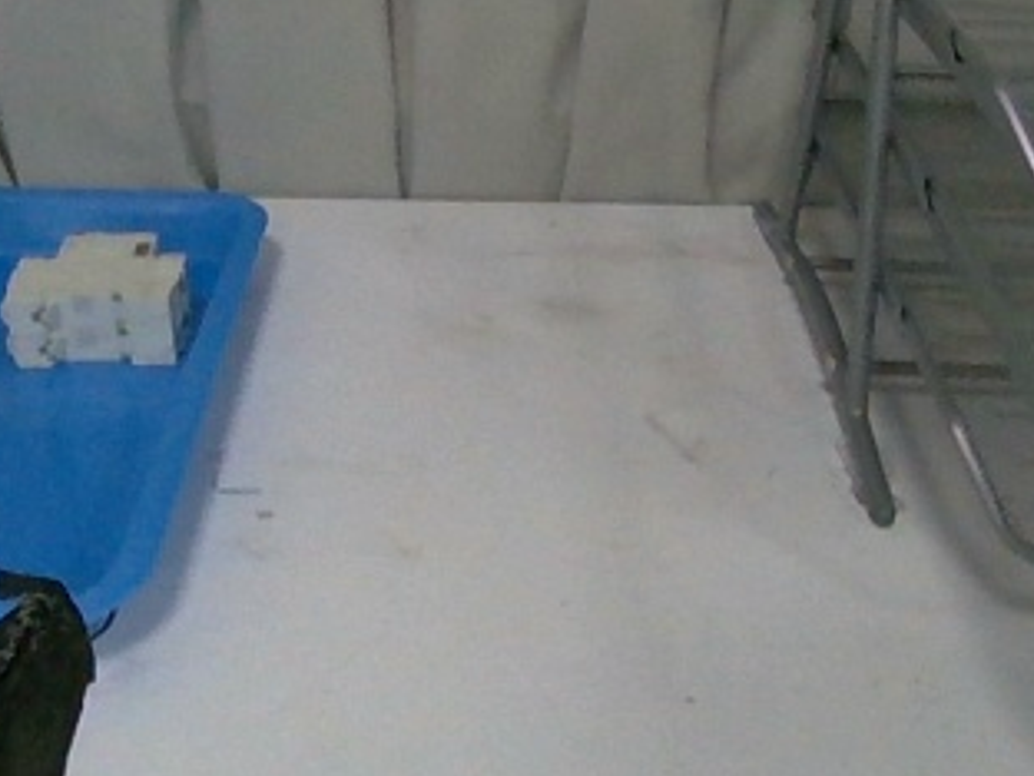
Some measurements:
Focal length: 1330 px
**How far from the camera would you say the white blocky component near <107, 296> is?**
60.5 cm

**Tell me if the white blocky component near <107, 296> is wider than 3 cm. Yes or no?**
yes

